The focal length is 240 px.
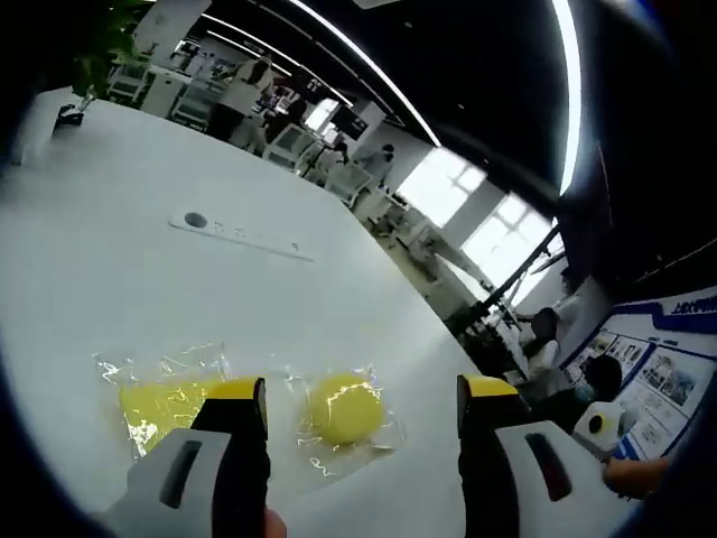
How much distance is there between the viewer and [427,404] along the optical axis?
1.160ft

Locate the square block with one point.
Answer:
(157, 400)

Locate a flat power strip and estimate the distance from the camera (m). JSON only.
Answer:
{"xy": [239, 233], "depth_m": 0.375}

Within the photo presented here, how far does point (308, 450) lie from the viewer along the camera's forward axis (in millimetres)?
178

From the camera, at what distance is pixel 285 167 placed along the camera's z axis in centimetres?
244.0

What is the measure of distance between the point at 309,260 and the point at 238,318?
0.244 metres

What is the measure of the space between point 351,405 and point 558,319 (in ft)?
6.279

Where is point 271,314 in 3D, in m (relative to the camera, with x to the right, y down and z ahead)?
(-0.121, 0.059, 0.296)

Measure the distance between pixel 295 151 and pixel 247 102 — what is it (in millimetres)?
836

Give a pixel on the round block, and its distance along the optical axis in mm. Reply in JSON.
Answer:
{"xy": [342, 406], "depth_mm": 207}

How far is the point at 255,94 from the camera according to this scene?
1.775 metres

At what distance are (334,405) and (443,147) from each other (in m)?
6.336

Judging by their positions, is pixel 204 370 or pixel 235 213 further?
pixel 235 213

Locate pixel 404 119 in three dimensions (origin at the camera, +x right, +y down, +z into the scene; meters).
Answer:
(1.158, -4.103, 5.481)

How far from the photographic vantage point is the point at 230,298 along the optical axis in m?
0.263

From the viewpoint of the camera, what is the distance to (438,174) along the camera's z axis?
5.222 meters

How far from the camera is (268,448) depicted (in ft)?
0.507

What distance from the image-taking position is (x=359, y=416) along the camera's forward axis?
8.23 inches

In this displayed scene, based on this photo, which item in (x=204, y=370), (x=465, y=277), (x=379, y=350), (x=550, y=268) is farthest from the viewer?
(x=550, y=268)

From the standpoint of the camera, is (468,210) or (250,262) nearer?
(250,262)
